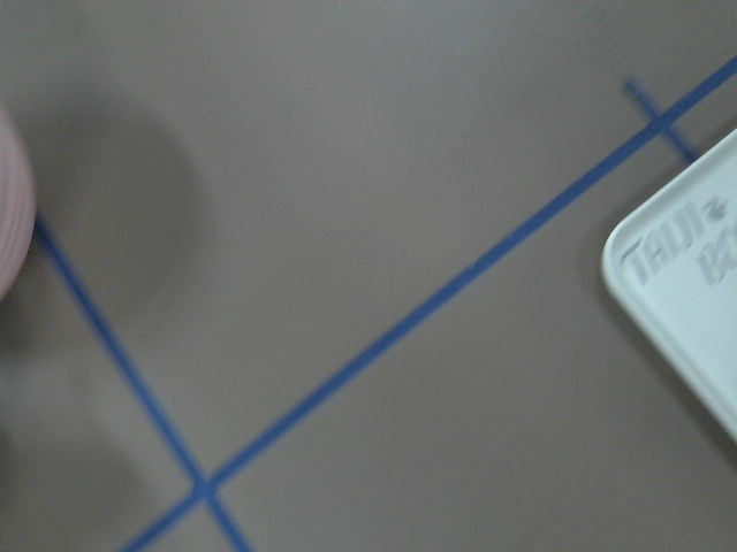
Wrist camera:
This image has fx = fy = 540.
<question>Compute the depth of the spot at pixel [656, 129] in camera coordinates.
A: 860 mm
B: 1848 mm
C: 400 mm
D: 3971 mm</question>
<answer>C: 400 mm</answer>
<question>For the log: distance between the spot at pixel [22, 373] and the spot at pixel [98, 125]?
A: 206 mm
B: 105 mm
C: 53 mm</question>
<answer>A: 206 mm</answer>
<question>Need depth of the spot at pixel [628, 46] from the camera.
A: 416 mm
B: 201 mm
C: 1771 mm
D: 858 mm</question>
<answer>A: 416 mm</answer>
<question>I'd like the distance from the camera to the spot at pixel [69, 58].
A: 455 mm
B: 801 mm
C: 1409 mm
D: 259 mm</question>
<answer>A: 455 mm</answer>
